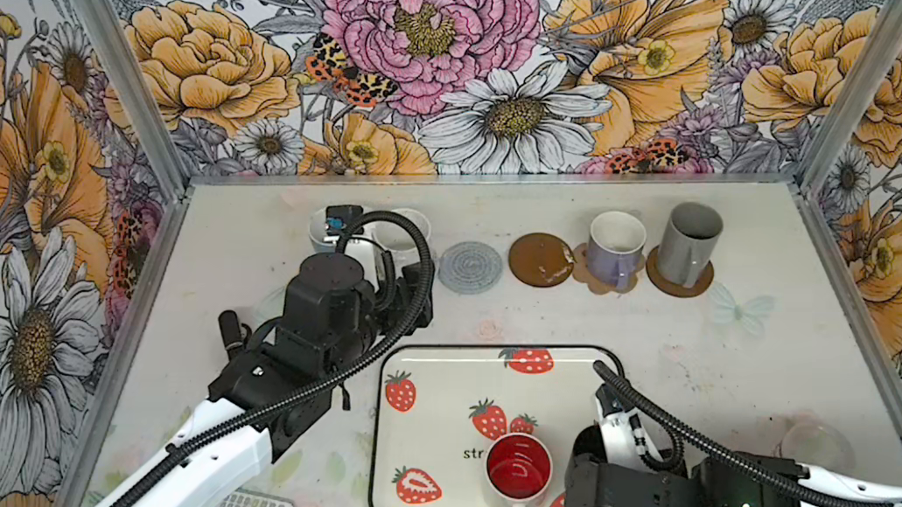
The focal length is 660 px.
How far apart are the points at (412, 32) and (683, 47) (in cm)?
44.1
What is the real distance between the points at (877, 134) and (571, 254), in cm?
54.1
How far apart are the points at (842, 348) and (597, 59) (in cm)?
59.7
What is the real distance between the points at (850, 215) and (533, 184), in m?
0.56
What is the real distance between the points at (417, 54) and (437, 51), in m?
0.03
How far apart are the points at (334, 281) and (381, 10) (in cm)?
60.1
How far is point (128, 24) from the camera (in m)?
1.04
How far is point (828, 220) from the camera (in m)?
1.24
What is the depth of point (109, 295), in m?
1.06
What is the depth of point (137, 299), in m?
1.13
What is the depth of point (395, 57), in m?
1.09
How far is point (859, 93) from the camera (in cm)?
111.4
